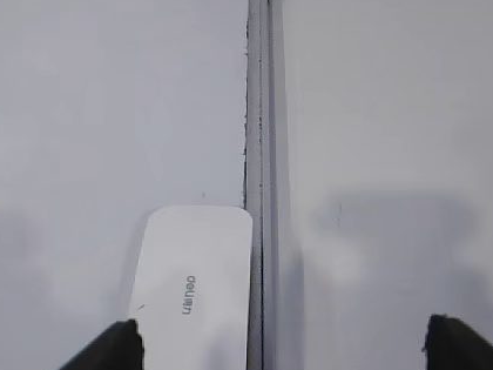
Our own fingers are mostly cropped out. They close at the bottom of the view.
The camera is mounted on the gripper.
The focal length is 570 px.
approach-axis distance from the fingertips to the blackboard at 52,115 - 12.8 inches.
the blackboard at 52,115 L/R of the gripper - Left.
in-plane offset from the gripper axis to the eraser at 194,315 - Left by 1.6 inches / down by 3.2 inches.
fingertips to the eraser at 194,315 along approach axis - 5.7 inches.
